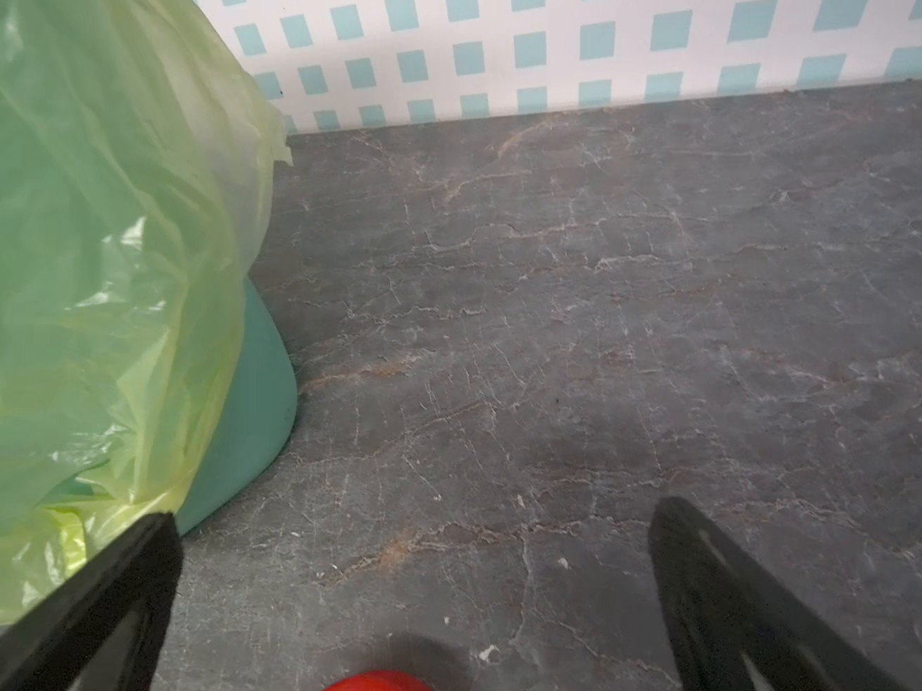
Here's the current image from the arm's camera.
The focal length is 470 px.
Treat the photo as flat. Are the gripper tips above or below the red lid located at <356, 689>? above
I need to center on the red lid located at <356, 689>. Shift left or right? left
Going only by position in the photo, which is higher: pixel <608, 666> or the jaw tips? the jaw tips
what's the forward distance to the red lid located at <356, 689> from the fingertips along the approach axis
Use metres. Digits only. 0.029
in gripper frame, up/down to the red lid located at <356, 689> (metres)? 0.114 down
